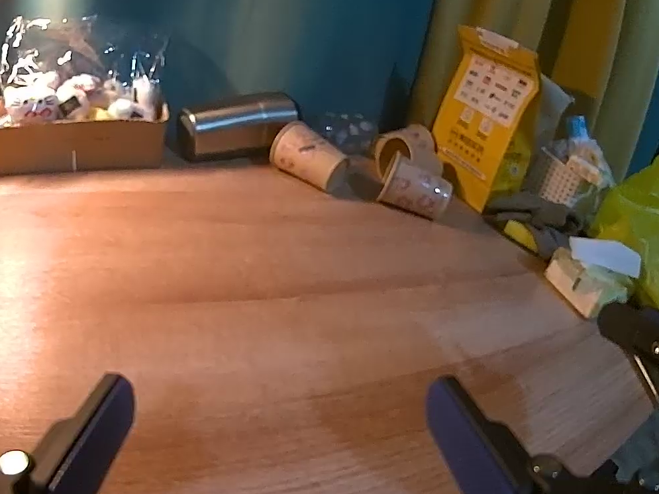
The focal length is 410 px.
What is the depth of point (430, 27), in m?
0.57
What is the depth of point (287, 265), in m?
0.37
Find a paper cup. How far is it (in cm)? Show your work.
Pixel: (303, 153)
Edge pixels: (276, 135), (340, 178)
Apparent size = sqrt((340 - 276)^2 + (178 - 135)^2) = 77 px
Physical size ≈ 9.7 cm
Depth = focal length * physical size / apparent size = 410 * 9.7 / 77 = 51.6 cm
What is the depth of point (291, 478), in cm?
21.5
